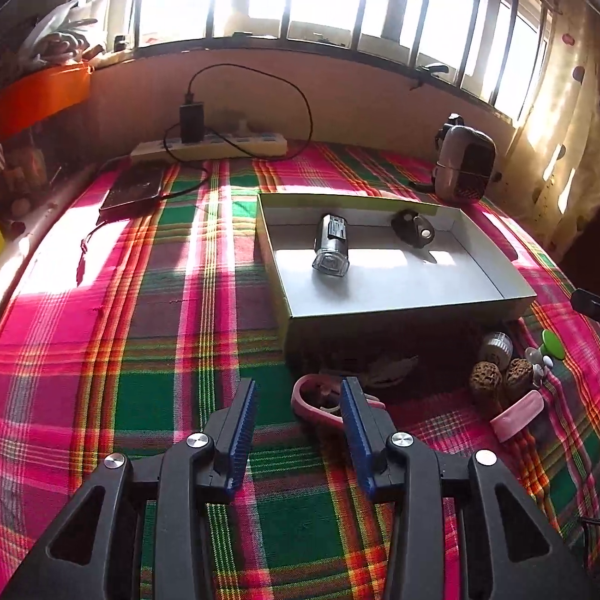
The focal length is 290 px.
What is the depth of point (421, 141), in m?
0.541
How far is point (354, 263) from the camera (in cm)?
24.0
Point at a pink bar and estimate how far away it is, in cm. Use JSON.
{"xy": [519, 413], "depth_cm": 13.6}
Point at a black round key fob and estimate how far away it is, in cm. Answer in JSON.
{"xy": [413, 229], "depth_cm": 26.2}
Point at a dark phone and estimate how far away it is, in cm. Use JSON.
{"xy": [134, 189], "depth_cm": 27.8}
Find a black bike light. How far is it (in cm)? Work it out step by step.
Pixel: (331, 245)
Edges: (315, 242), (348, 247)
Size in the image = √((348 - 315)² + (247 - 242)²) = 33 px
Real size ≈ 2.7 cm
Distance from the camera = focal length × real size / size in the image = 290 × 2.7 / 33 = 23.7 cm
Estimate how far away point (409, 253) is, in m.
0.265
